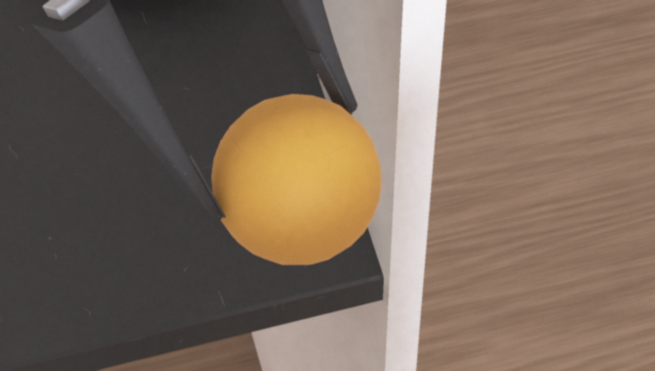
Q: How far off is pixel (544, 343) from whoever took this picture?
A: 2092 mm
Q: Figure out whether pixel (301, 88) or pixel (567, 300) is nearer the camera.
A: Pixel (301, 88)
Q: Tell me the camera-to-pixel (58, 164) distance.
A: 1116 mm
